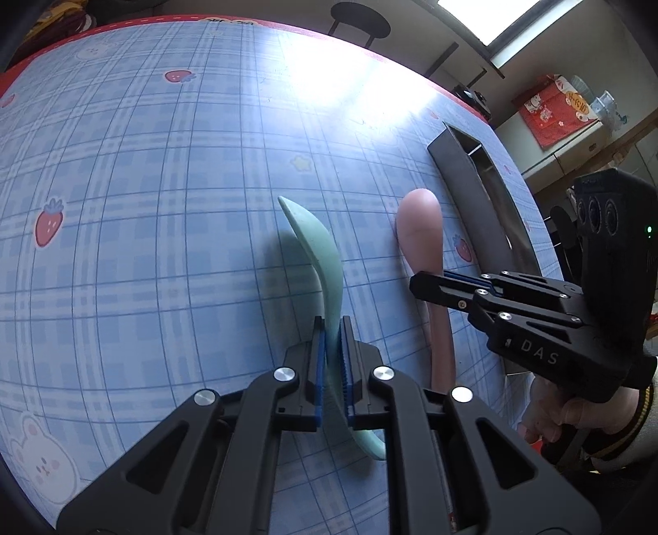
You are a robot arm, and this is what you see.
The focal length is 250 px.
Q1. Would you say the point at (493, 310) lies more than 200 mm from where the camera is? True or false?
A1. false

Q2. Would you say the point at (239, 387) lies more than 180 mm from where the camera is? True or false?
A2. false

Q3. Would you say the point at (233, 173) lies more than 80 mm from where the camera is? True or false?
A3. true

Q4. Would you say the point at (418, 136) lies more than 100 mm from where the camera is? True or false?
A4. true

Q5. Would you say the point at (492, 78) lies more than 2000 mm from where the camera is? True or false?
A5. false

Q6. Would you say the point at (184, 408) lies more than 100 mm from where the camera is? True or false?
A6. false

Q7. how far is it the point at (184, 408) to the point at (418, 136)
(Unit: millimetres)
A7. 323 mm

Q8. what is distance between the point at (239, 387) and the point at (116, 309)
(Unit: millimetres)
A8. 70 mm

